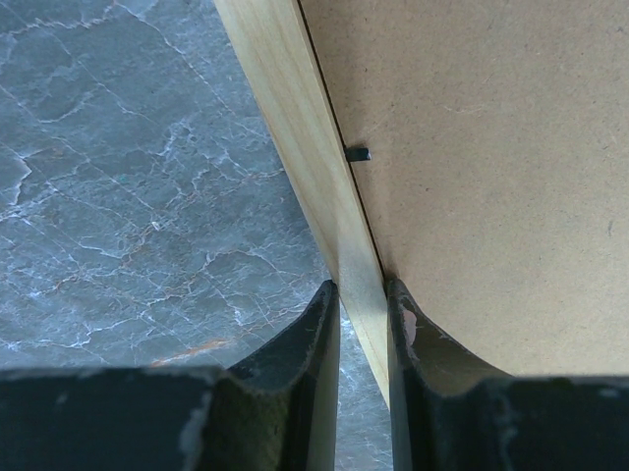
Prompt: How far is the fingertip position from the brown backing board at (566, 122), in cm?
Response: 8.3 cm

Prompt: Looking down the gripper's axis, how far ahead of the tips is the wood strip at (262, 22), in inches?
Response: 0.7 in

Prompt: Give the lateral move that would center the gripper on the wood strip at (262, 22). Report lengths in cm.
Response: left 2.2 cm

